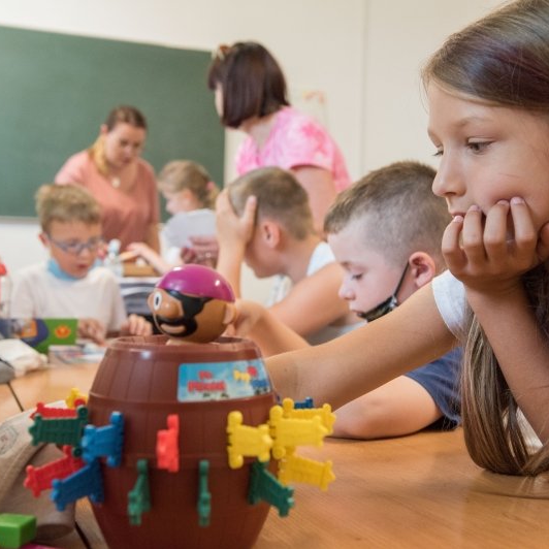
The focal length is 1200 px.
Of the black face mask and the boy's blue glasses at pixel (76, 245), the more distant from the viewpoint is the boy's blue glasses.
Looking through the camera, the surface at (160, 388) is about 0.95 metres away.
In this image, the depth of the surface at (413, 399) is roughly 1.35 metres.
The camera sees the surface at (227, 72) at a depth of 2.45 metres.
Measured in 3D, the distance from the boy's blue glasses at pixel (76, 245) to the black face mask at pixel (385, 302) is 1.26 metres.
